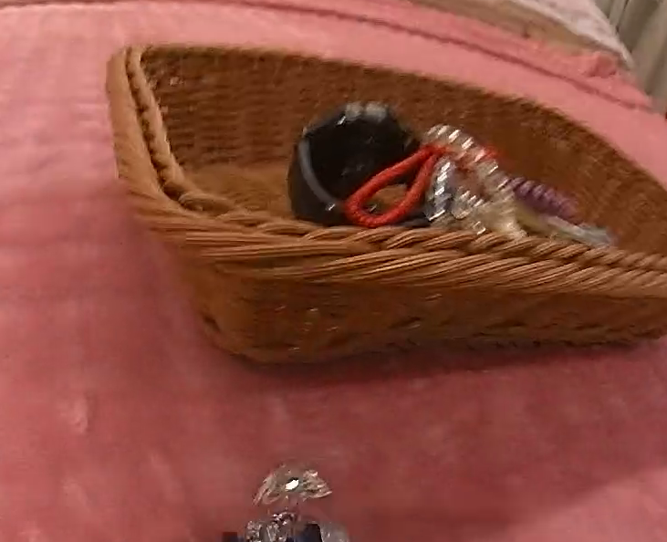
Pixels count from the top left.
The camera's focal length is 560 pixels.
(1) What's the depth to the spot at pixel (498, 508)?
[A] 7.7 cm [B] 4.0 cm [C] 27.7 cm [D] 14.6 cm
Solution: D
(2) Depth estimate for the spot at pixel (474, 430), please.
[A] 6.0 cm [B] 16.9 cm [C] 10.1 cm
Solution: B
(3) Range to the spot at pixel (228, 208)?
[A] 23.8 cm [B] 5.9 cm [C] 47.7 cm [D] 11.9 cm
Solution: D
(4) Tell me the distance from the viewpoint to the spot at pixel (598, 145).
[A] 46.1 cm [B] 32.8 cm
Solution: B
